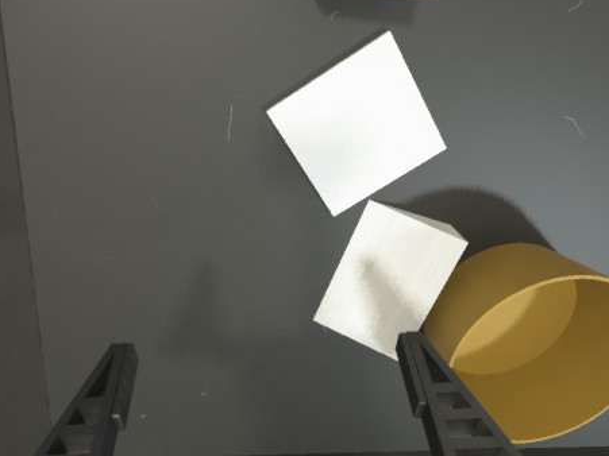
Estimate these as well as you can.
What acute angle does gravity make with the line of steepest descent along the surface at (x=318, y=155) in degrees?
About 90°.
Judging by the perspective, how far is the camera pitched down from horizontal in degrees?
About 62°.
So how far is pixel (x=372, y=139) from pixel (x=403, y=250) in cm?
About 6.6 cm.
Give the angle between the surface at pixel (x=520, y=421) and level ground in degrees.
About 81°.
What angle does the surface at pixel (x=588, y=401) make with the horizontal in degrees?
About 81°.
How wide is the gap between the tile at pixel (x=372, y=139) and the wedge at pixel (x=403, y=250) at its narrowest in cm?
About 0.4 cm.
